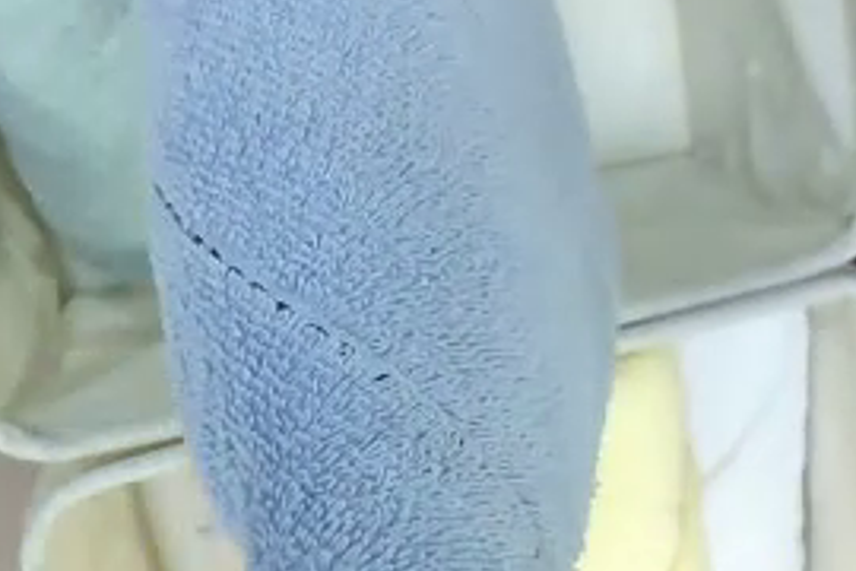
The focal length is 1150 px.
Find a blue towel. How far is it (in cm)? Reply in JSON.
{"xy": [382, 233], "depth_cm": 11.7}
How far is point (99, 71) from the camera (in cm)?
30.9
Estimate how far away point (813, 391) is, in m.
0.409
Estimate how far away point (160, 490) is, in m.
0.452
